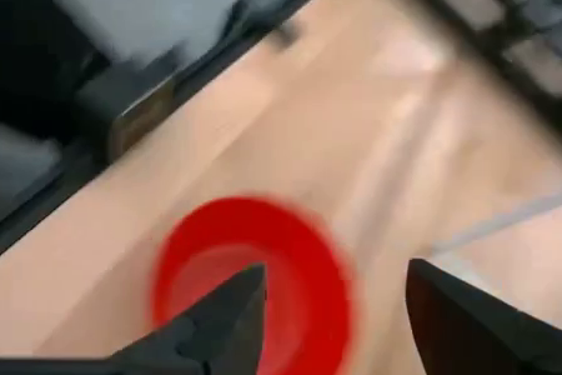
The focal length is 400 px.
What forward advance puts the fingertips level with the plain red mini bowl at (x=240, y=231), in m? Leave out the unit. 0.145
Which way should the end effector shift to line up with the plain red mini bowl at (x=240, y=231), left or right? left
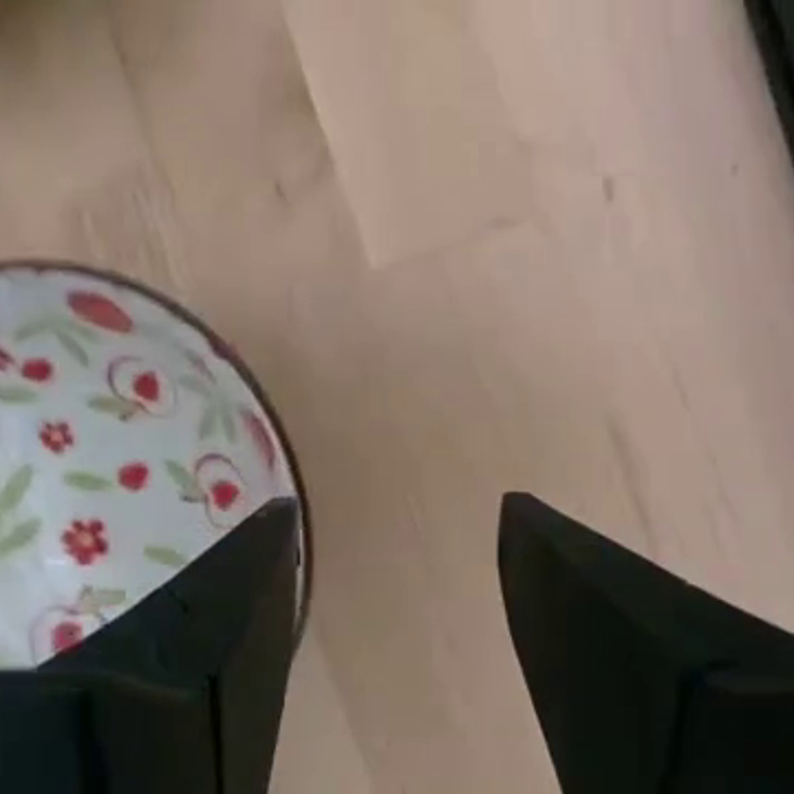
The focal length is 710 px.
What forward advance puts the fingertips level with the patterned bowl at (x=34, y=448), in m? Leave out the unit. 0.079
Which way should the end effector shift to line up with the patterned bowl at (x=34, y=448), left or right? left
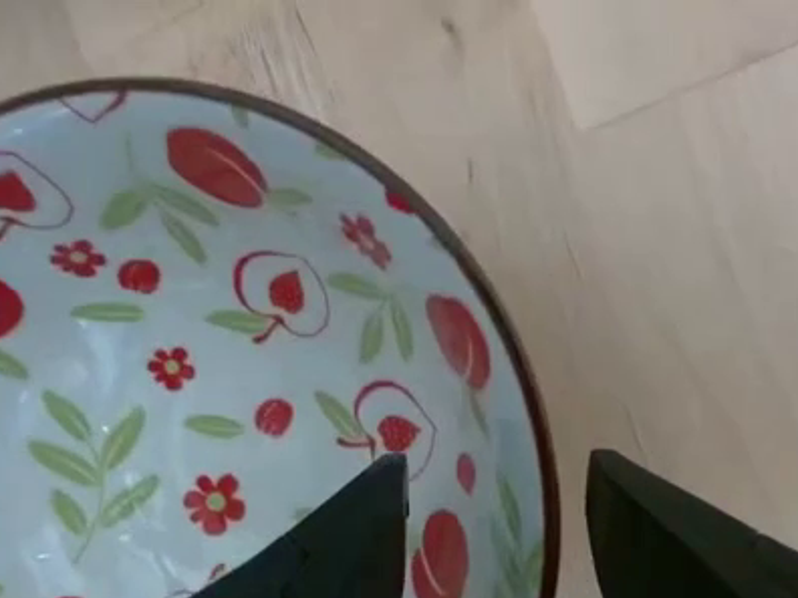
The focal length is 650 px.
What forward advance puts the fingertips level with the patterned bowl at (x=146, y=311), in m? Leave out the unit. 0.028
Which way should the end effector shift to line up with the patterned bowl at (x=146, y=311), left or right? left
